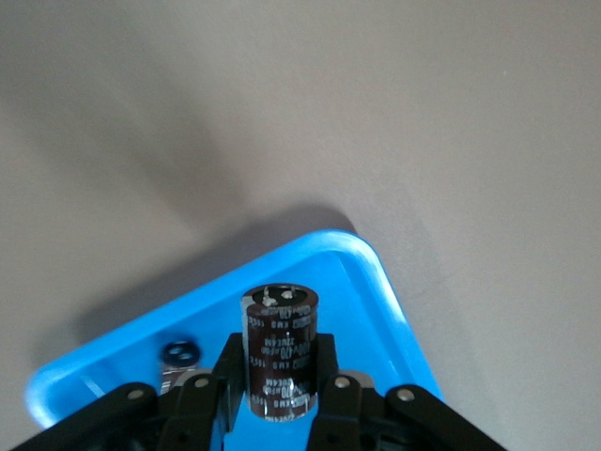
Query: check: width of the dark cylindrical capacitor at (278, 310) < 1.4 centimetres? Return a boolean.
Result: false
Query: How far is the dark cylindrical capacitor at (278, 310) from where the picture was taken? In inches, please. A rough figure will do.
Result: about 5 inches
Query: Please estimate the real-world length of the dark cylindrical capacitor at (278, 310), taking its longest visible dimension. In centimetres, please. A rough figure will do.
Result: about 5 centimetres
